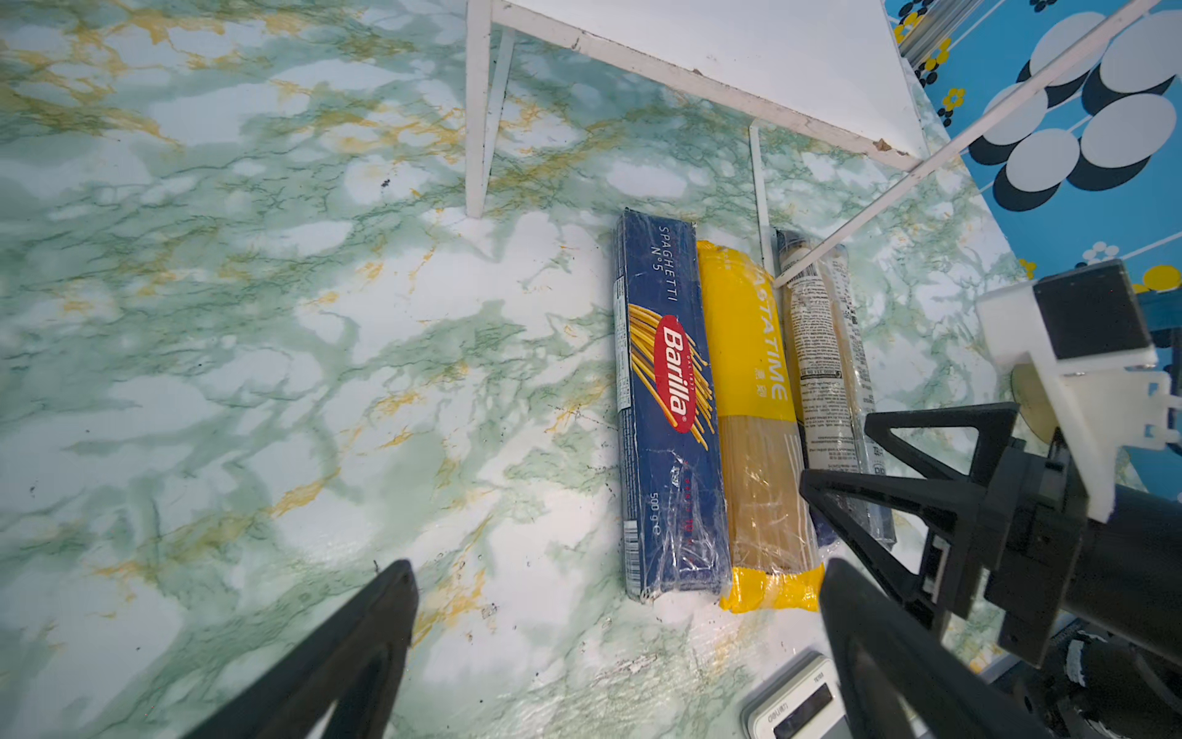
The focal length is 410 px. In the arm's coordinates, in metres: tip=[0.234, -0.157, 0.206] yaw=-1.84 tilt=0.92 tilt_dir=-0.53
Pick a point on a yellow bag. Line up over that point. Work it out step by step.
Yellow bag: at (748, 359)
Spot straight below the gripper: (513, 553)
Offset right in the image ≈ 0.169 m
Offset up in the image ≈ 0.131 m
Image right, in the arm's axes = (cos(yaw), sin(yaw)) = (cos(-1.84), sin(-1.84)) = (-0.266, -0.964)
Image up, in the arm's axes = (-sin(yaw), cos(yaw)) = (0.964, -0.266)
Move = offset right × image right + offset up × image up = 0.169 × (-0.266, -0.964) + 0.131 × (0.964, -0.266) = (0.081, -0.198) m
Goal = tip + move = (0.234, -0.157) + (0.081, -0.198) = (0.315, -0.355) m
Distance to move = √(0.081² + (-0.198)²) = 0.214 m
Already lined up (within 0.02 m)? 0.214 ≥ 0.02, so no
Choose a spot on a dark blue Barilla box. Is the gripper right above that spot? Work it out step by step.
Dark blue Barilla box: at (665, 410)
Spot straight below the gripper: (513, 553)
Offset right in the image ≈ 0.087 m
Offset up in the image ≈ 0.082 m
Image right, in the arm's axes = (cos(yaw), sin(yaw)) = (cos(-1.84), sin(-1.84)) = (-0.266, -0.964)
Image up, in the arm's axes = (-sin(yaw), cos(yaw)) = (0.964, -0.266)
Move = offset right × image right + offset up × image up = 0.087 × (-0.266, -0.964) + 0.082 × (0.964, -0.266) = (0.056, -0.106) m
Goal = tip + move = (0.234, -0.157) + (0.056, -0.106) = (0.290, -0.263) m
Distance to move = √(0.056² + (-0.106)²) = 0.120 m
Lined up (within 0.02 m)? 0.120 ≥ 0.02, so no
